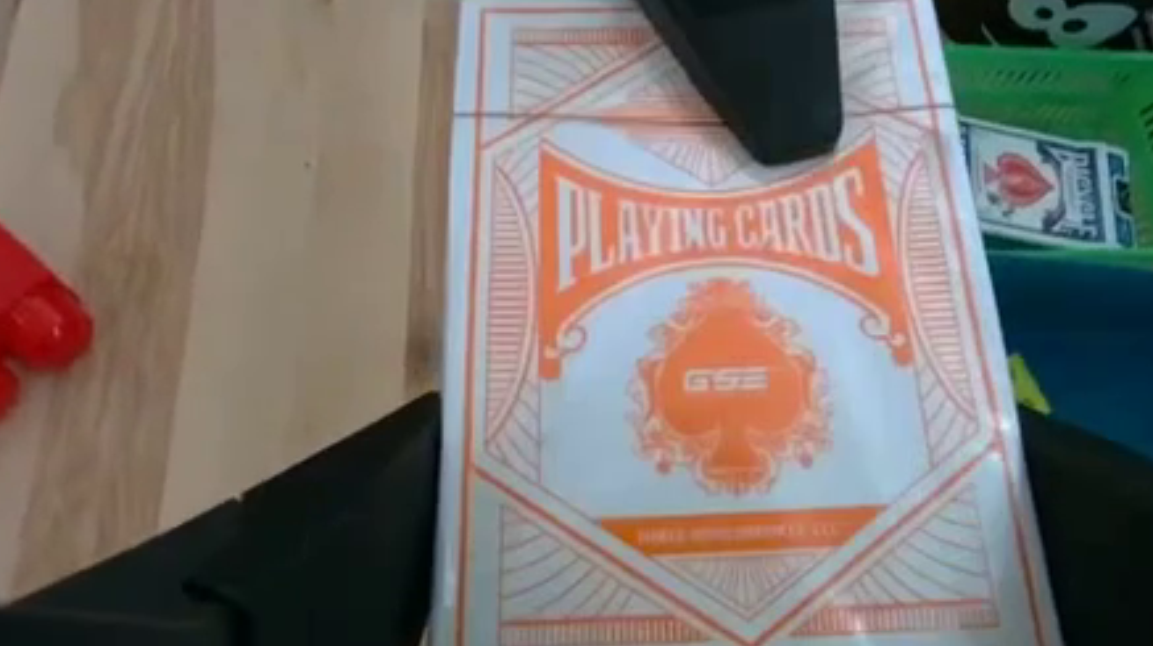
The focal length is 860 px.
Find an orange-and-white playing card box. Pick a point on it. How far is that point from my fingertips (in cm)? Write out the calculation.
Where the fingertips would meet: pixel (728, 431), depth ~ 10.9 cm
Orange-and-white playing card box: pixel (740, 523), depth ~ 9.3 cm
Forward = object depth - fingertip depth = 9.3 - 10.9 = -1.6 cm
Right of the fingertips ~ 0.0 cm
Down from the fingertips ~ 0.7 cm
Total distance = sqrt(forward**2 + right**2 + down**2) = sqrt((-1.6)**2 + 0.0**2 + 0.7**2) = 1.7 cm
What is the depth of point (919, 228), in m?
0.107
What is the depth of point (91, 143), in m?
0.370
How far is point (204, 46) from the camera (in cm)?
39.8
